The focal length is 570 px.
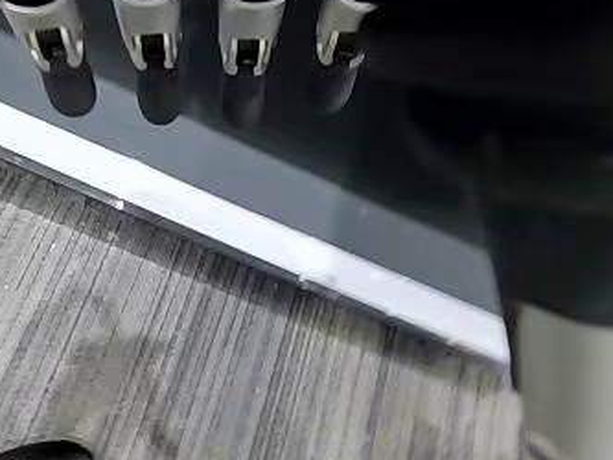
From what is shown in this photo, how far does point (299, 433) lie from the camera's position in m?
0.627

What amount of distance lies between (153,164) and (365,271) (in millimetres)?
217

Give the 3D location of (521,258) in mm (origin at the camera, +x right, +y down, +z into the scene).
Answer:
(26, 3, 73)

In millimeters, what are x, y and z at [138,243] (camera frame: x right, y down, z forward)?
(-188, 15, 625)

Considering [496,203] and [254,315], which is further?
[254,315]

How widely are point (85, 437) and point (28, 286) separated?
0.538 feet

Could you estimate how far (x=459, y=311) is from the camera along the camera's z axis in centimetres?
56.8

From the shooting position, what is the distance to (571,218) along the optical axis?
0.064 metres

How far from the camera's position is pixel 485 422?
719 millimetres

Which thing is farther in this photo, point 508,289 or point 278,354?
point 278,354

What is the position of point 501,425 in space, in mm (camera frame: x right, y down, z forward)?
(231, 237, 726)

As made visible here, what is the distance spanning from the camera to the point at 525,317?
84mm

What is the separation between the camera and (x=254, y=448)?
60.3 cm

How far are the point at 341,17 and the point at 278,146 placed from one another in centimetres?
42.7

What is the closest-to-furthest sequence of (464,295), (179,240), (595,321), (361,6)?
1. (595,321)
2. (361,6)
3. (464,295)
4. (179,240)

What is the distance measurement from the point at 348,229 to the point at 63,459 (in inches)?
13.53

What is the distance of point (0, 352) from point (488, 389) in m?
0.564

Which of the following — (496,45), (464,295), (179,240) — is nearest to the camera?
(496,45)

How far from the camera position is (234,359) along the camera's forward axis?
0.625 metres

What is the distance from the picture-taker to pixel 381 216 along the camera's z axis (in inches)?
22.56

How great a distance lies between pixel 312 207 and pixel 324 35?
39.2cm

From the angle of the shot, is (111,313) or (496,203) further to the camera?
(111,313)

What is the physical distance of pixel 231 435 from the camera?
1.962ft
